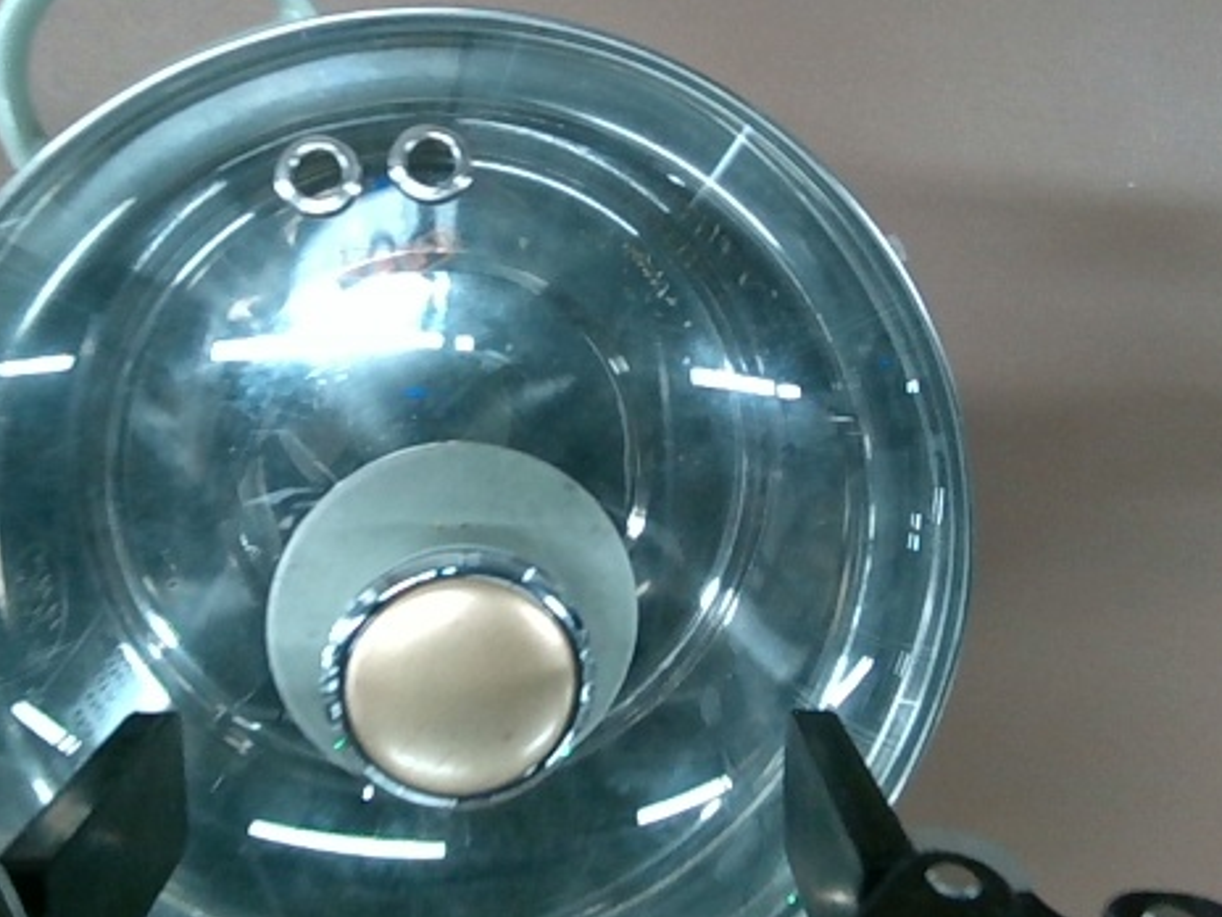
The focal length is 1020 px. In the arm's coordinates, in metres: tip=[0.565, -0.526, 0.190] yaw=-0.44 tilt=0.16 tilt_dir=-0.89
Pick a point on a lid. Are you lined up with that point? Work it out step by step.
Lid: pixel (441, 512)
Where the gripper would land: (486, 732)
Gap right in the image: about -0.005 m
Gap up in the image: about 0.033 m
Image right, in the arm's axes = (cos(yaw), sin(yaw)) = (cos(-0.44), sin(-0.44)) = (0.905, -0.426)
Image up, in the arm's axes = (-sin(yaw), cos(yaw)) = (0.426, 0.905)
Move = gap right * image right + gap up * image up = -0.005 * (0.905, -0.426) + 0.033 * (0.426, 0.905) = (0.010, 0.032) m
Goal = tip + move = (0.565, -0.526) + (0.010, 0.032) = (0.575, -0.494) m
Distance to move = sqrt(0.010^2 + 0.032^2) = 0.034 m
Lined up (within 0.02 m)? 0.034 >= 0.02, so no
